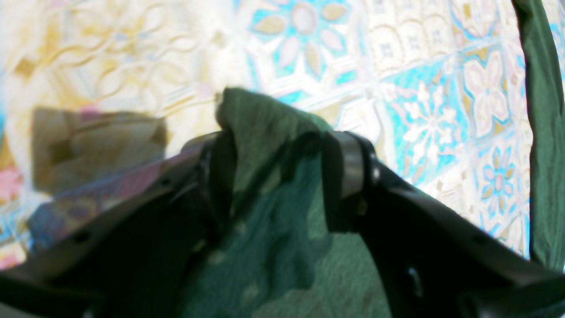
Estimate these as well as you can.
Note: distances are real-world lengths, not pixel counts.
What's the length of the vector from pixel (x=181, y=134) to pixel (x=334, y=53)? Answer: Somewhere around 10.1 cm.
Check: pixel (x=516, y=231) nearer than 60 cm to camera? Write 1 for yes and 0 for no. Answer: 1
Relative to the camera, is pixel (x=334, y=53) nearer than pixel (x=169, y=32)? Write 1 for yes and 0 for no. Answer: 0
